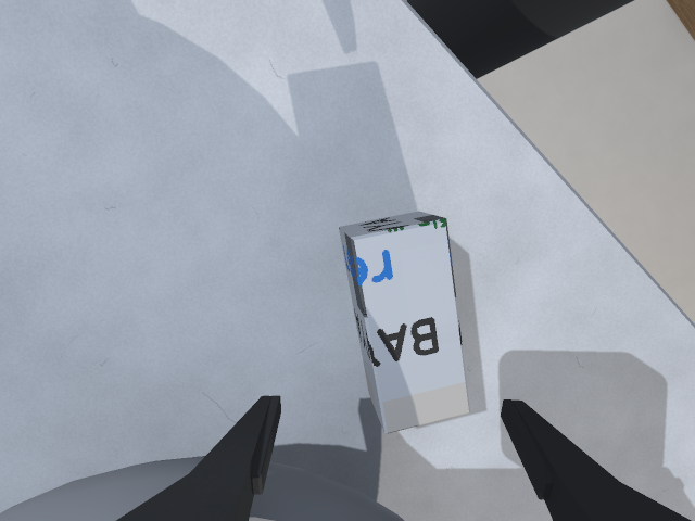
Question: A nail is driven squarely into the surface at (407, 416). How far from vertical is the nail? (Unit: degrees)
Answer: 0

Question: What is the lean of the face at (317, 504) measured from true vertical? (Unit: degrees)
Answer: 7

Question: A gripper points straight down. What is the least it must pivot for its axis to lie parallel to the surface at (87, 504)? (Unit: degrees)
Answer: 7

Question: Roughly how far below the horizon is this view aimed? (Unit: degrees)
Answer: 76

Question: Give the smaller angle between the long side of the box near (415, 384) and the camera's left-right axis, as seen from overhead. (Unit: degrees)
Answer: 80

